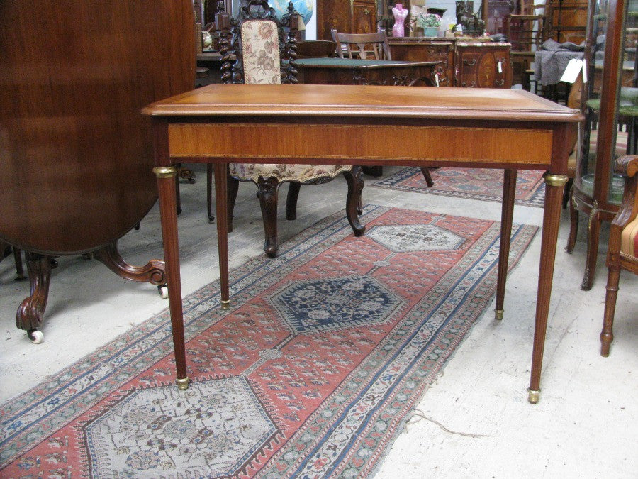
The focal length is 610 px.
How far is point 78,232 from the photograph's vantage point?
2.36 meters

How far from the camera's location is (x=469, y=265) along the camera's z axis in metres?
2.83

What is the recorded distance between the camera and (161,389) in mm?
1869

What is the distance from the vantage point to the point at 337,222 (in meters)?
3.52

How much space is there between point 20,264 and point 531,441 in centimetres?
224

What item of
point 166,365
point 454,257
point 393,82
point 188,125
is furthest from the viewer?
point 393,82

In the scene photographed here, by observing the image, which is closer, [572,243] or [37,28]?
[37,28]

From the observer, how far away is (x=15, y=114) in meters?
2.11

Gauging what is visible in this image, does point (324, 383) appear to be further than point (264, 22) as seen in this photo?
No

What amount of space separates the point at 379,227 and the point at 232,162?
6.00ft

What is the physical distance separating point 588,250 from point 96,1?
2.17 metres

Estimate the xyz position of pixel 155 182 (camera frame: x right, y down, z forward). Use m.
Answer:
(-0.69, -0.24, 2.61)

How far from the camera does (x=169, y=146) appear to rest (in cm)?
164

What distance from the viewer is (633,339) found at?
2.16 metres

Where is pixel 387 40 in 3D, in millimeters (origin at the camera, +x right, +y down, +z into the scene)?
(533, -1546, 4773)

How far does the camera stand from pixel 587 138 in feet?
8.68

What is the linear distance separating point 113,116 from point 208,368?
3.57 ft

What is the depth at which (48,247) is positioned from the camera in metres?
2.25

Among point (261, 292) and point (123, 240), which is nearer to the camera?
point (261, 292)

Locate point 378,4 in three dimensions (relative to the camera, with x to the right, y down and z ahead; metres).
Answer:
(0.65, -2.59, 6.76)

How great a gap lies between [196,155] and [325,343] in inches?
33.2

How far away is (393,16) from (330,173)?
11.9 ft

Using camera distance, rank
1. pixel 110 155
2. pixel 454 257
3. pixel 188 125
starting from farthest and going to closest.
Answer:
1. pixel 454 257
2. pixel 110 155
3. pixel 188 125
